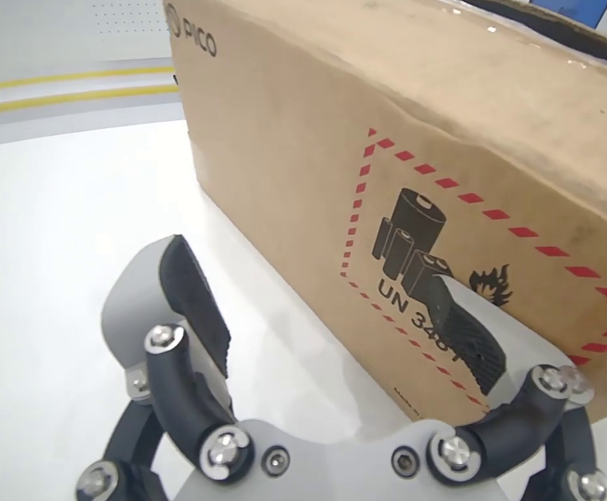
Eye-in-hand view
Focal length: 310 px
(1) How far is the red-dashed battery warning label seen at (412, 225) from where the picture was taken?
Solution: 11.0 centimetres.
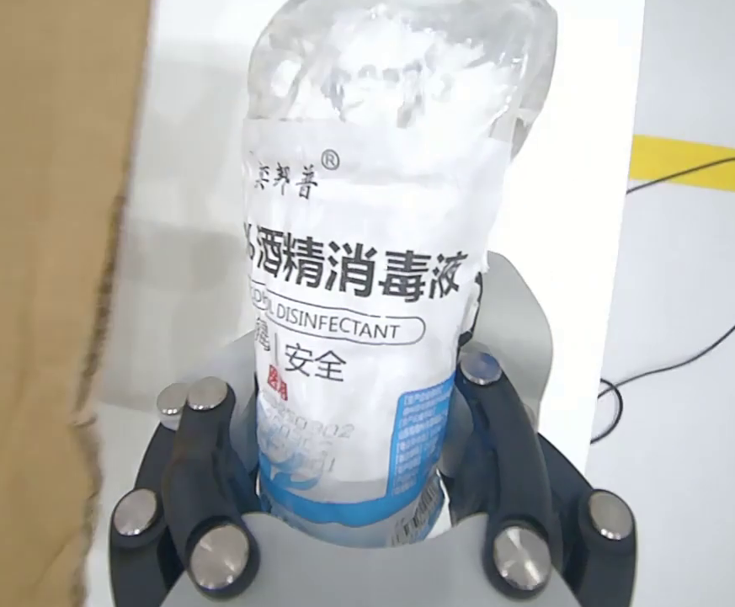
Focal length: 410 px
(2) How far is the spot at (442, 288) from where the picture was taken?
Solution: 6.8 centimetres.
